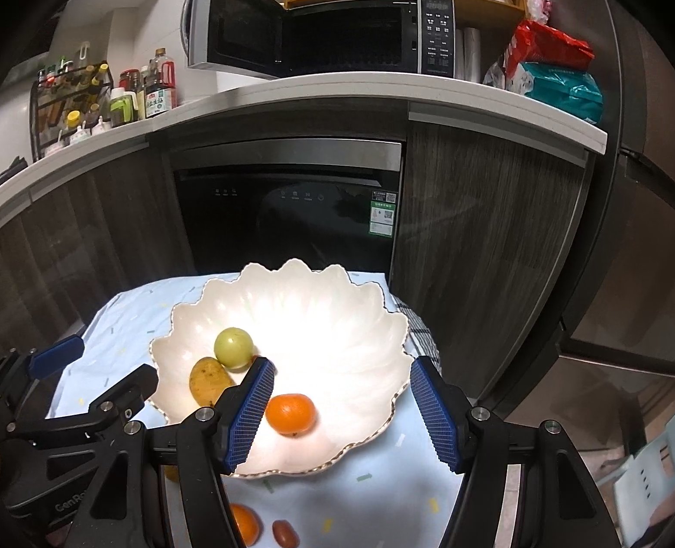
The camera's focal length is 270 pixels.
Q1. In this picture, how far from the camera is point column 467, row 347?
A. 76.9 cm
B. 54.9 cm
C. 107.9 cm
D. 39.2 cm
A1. B

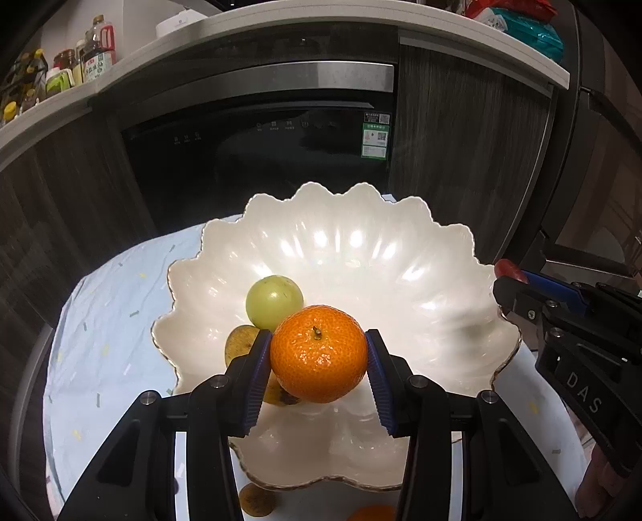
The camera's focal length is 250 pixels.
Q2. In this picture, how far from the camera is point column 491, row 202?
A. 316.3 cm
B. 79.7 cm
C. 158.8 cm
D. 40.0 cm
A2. D

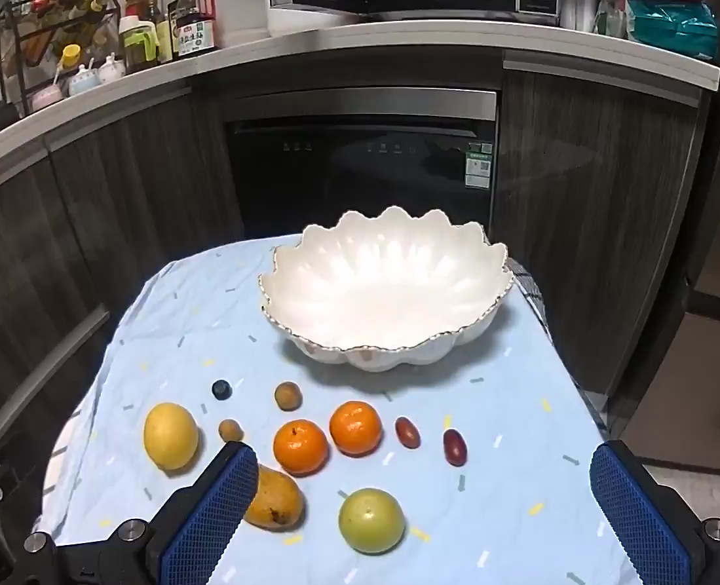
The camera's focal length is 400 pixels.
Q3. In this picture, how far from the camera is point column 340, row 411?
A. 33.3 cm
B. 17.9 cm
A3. A

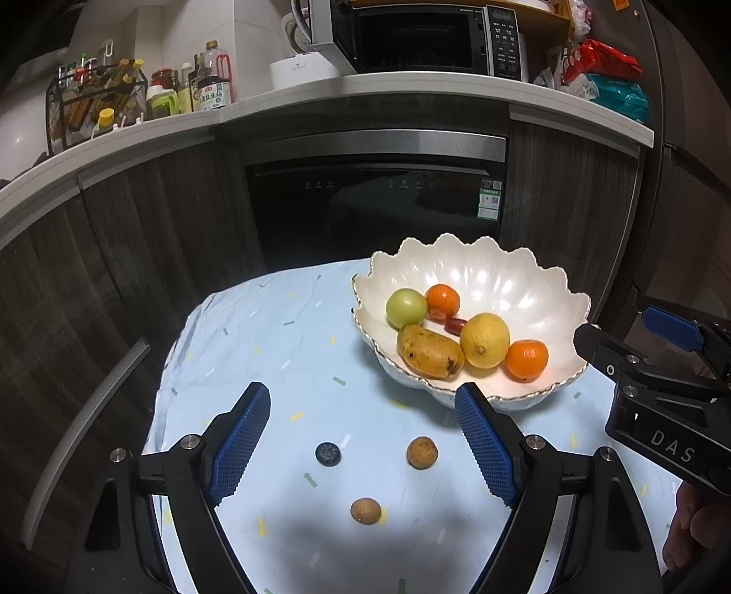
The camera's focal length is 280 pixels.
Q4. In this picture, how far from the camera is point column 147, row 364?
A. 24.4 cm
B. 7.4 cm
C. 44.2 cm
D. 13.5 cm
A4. C

